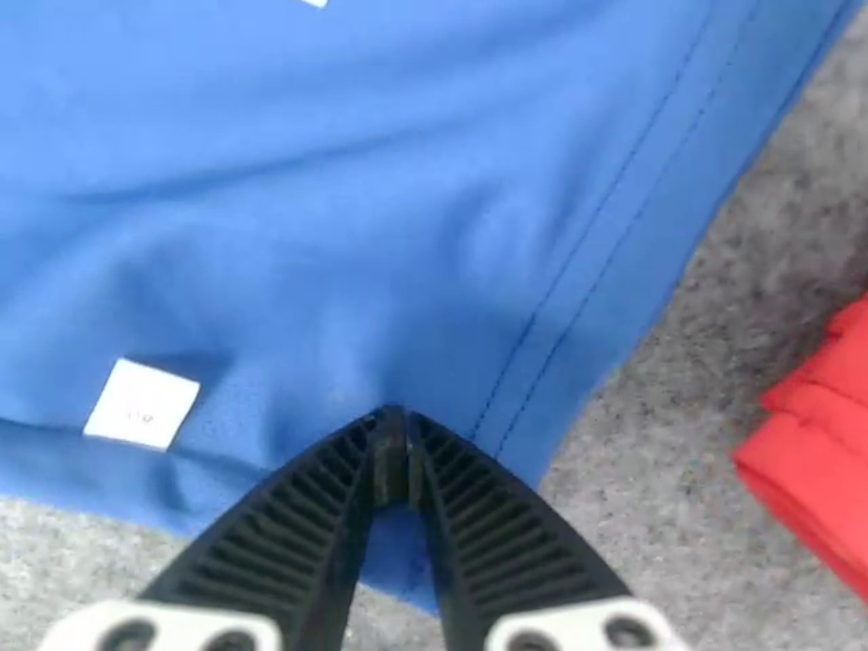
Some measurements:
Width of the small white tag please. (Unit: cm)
1.6
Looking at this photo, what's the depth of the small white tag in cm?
12.2
